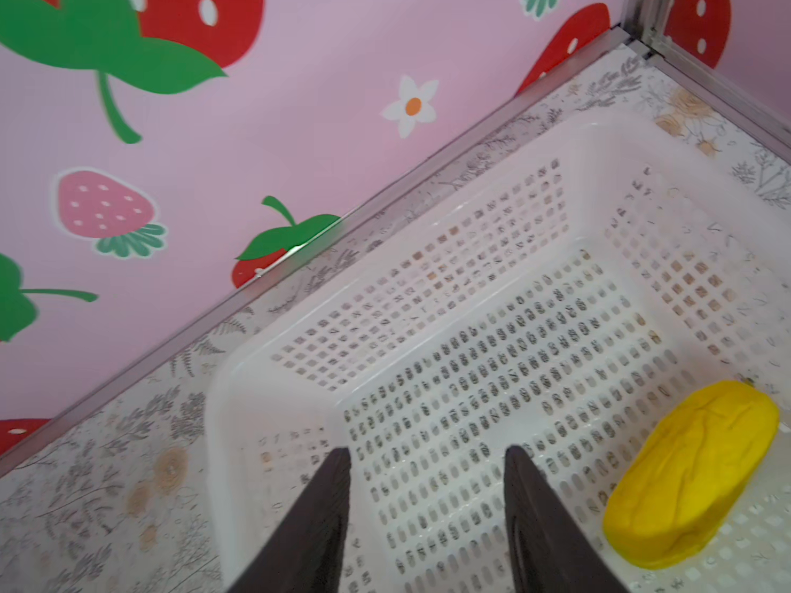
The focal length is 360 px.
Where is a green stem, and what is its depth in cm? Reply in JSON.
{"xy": [122, 129], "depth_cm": 26.7}
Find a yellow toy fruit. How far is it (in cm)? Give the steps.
Pixel: (684, 480)
Edges: (631, 563), (746, 384)
Apparent span = √((746 - 631)² + (563 - 384)²) = 213 px
Real span ≈ 12.3 cm
Distance from the camera = focal length × real span / apparent span = 360 × 12.3 / 213 = 20.8 cm
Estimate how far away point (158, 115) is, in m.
0.27
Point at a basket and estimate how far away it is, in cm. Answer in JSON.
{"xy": [570, 295], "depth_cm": 30.7}
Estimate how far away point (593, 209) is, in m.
0.30
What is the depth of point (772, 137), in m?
0.33
